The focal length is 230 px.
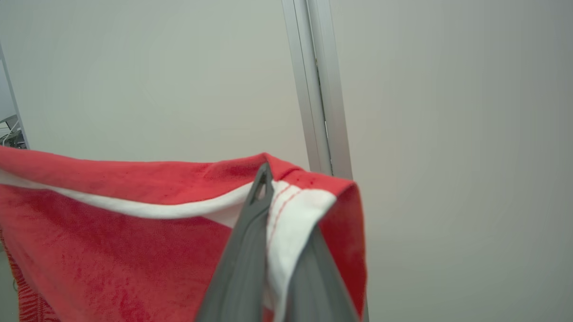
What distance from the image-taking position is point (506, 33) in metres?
0.30

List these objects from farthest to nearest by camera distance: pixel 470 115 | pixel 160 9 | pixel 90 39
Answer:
pixel 90 39, pixel 160 9, pixel 470 115

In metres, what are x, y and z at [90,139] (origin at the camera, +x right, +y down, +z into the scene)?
(-0.534, -0.058, 0.605)

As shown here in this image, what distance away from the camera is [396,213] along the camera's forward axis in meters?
0.39

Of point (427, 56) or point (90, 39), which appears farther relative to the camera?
point (90, 39)

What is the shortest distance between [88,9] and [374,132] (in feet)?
2.20

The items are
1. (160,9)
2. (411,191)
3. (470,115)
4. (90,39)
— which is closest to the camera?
(470,115)

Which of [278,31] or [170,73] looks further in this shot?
[170,73]

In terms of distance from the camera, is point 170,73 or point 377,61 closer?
point 377,61

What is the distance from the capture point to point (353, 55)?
1.187ft

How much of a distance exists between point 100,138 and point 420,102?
0.74 meters

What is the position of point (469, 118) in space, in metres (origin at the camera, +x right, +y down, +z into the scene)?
(0.262, -0.061, 0.332)

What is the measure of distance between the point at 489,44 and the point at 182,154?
564 millimetres

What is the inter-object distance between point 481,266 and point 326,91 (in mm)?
377

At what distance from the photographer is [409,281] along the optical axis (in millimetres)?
413

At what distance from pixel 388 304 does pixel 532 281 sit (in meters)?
0.23

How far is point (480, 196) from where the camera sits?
35.0 cm

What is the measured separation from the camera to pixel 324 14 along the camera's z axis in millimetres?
362

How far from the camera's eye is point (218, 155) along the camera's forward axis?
48.0 cm

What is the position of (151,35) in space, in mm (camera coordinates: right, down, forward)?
(-290, -270, 477)

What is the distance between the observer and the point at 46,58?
56.4 cm

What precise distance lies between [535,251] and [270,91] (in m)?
0.49

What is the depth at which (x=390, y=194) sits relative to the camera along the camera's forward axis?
39.0 centimetres
